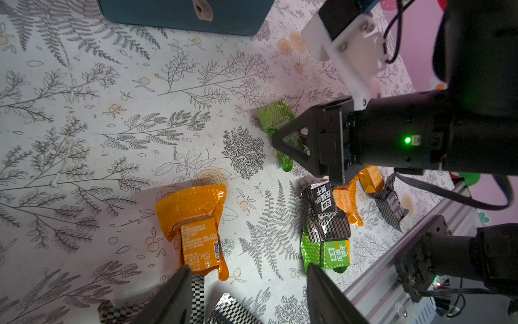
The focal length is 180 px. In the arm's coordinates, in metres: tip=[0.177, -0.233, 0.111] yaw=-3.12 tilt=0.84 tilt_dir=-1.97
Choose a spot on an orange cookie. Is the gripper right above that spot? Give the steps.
Orange cookie: at (193, 221)
Spot straight below the gripper: (214, 250)
Offset right in the image ≈ -0.020 m
Offset up in the image ≈ 0.024 m
Image right, in the arm's axes = (cos(yaw), sin(yaw)) = (cos(-3.12), sin(-3.12)) = (-1.000, -0.022)
Image up, in the arm's axes = (-sin(yaw), cos(yaw)) = (0.022, -1.000)
Move = offset right * image right + offset up * image up = -0.020 * (-1.000, -0.022) + 0.024 * (0.022, -1.000) = (0.021, -0.024) m
New position = tip + move = (0.177, -0.233) + (0.021, -0.024) = (0.198, -0.257) m
Distance to move = sqrt(0.021^2 + (-0.024)^2) = 0.032 m
Lined up (within 0.02 m)? 0.032 >= 0.02, so no
